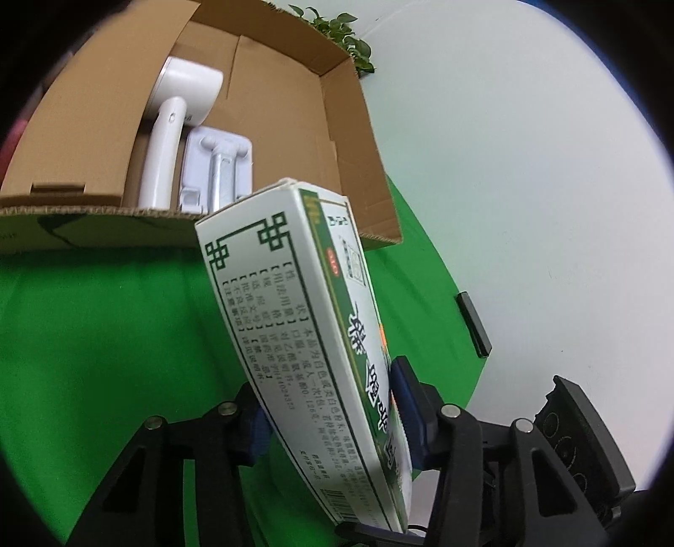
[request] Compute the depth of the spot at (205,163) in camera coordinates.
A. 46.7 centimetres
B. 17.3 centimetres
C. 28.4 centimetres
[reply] B
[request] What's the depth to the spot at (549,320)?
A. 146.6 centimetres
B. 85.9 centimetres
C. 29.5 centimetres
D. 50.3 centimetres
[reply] D
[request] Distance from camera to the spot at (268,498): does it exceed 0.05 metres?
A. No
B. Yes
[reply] B
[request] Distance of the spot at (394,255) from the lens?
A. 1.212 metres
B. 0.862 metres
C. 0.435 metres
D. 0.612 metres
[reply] C
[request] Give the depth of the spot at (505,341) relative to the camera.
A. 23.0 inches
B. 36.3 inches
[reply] A
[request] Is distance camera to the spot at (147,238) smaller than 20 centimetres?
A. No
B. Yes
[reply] B
